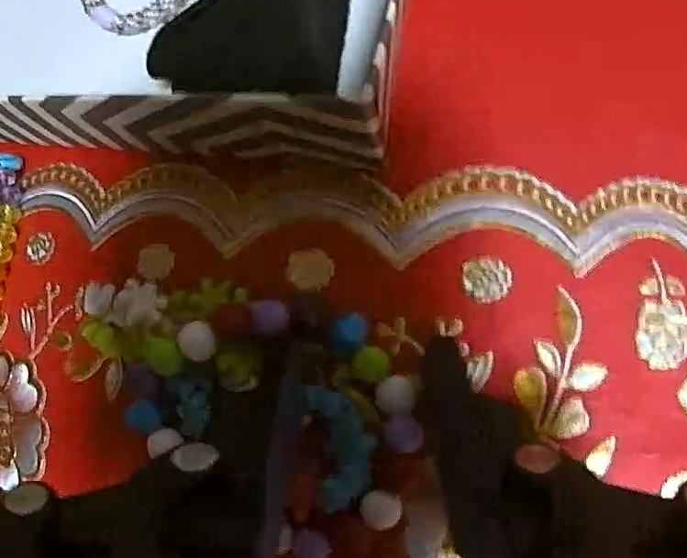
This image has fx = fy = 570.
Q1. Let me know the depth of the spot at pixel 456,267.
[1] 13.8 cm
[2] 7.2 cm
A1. 1

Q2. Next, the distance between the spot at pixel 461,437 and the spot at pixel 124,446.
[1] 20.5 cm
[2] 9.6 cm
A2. 2

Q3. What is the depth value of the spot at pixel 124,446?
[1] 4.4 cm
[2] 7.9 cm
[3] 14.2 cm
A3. 3

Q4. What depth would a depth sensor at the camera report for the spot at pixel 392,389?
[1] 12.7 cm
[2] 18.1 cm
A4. 1

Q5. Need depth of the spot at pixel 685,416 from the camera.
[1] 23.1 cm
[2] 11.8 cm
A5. 2

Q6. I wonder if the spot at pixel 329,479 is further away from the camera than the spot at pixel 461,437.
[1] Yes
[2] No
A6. 1

